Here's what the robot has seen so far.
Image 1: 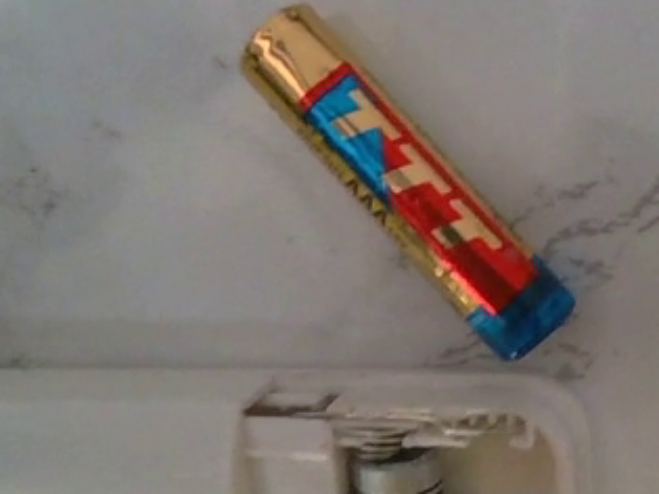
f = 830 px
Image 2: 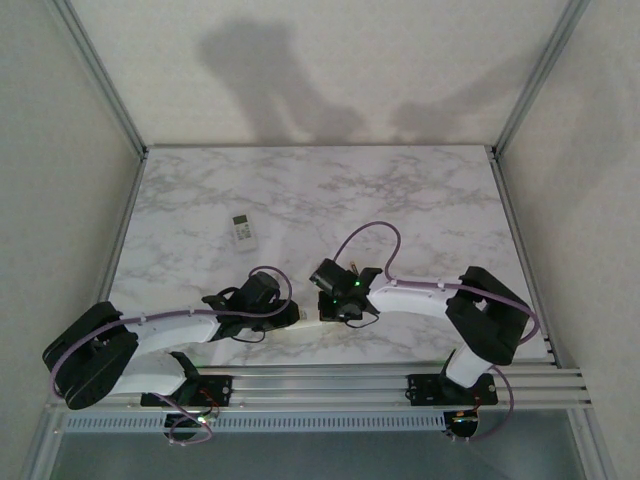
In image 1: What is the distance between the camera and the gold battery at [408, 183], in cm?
approximately 8.1 centimeters
